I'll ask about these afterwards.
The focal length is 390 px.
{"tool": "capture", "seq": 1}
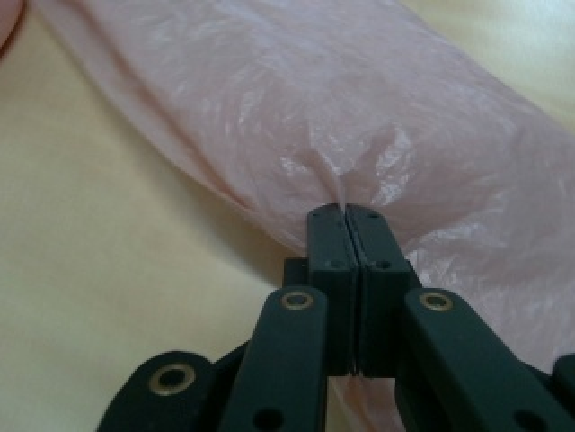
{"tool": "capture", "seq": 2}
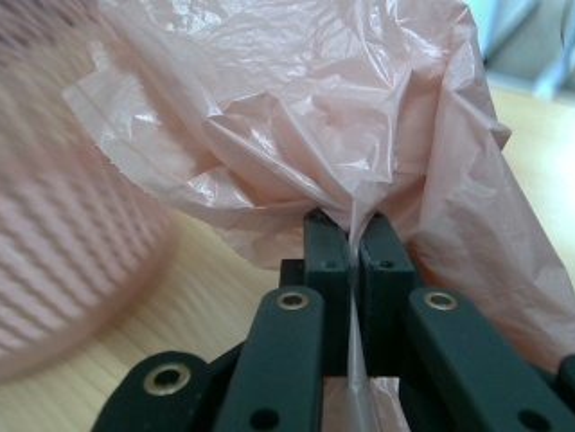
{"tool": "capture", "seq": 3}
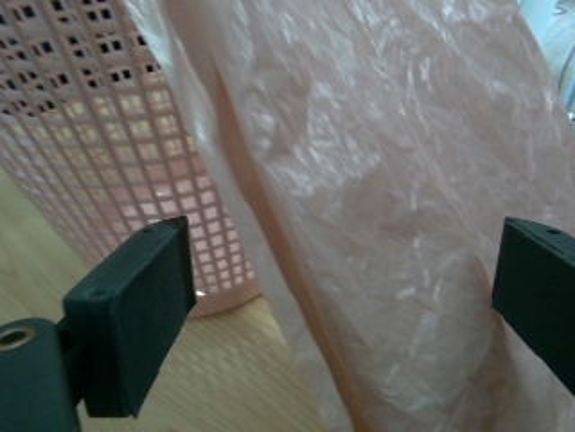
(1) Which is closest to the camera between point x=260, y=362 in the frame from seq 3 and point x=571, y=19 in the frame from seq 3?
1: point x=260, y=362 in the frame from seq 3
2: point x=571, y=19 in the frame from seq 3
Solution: 1
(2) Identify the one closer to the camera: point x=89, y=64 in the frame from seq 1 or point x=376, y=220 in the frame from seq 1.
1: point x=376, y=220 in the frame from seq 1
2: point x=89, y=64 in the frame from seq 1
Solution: 1
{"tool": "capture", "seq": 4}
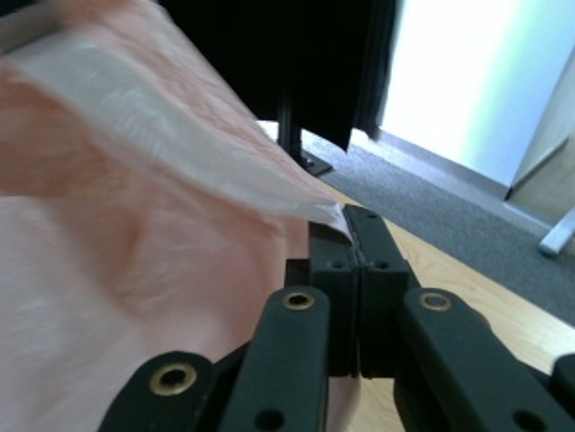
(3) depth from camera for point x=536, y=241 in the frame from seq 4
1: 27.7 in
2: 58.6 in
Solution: 2
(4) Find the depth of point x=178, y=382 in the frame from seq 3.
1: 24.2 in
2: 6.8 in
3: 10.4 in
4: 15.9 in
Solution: 3
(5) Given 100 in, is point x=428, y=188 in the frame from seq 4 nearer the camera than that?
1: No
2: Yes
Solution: 2
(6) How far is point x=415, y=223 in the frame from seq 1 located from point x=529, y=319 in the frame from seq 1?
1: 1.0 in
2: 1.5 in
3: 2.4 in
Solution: 2
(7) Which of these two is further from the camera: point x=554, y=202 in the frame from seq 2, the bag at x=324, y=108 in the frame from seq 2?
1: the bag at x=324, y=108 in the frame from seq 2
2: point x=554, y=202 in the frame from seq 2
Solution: 2
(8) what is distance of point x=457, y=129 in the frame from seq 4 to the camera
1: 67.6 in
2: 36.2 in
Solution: 1
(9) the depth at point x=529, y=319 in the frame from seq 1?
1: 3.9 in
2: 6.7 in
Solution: 1
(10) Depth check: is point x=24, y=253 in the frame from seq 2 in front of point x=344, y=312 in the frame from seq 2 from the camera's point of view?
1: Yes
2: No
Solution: 2
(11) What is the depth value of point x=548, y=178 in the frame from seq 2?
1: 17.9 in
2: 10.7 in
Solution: 2
